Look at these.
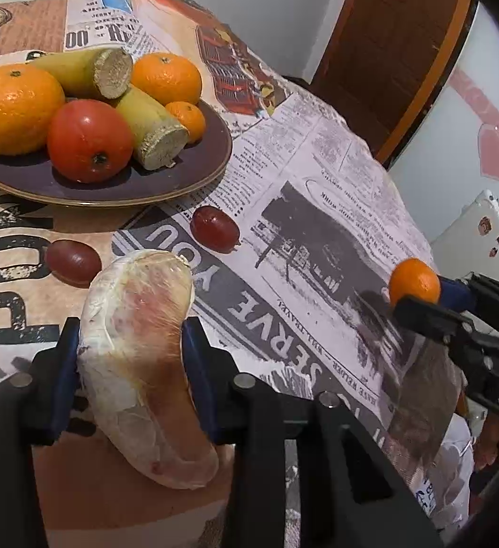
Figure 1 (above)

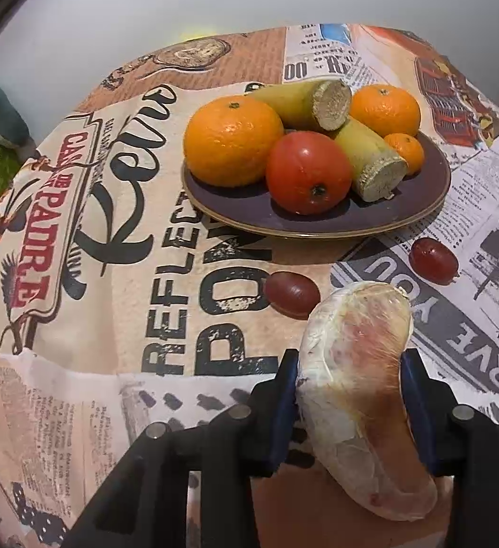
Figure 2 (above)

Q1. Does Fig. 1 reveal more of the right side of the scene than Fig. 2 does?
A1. Yes

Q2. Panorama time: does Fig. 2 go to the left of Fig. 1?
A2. Yes

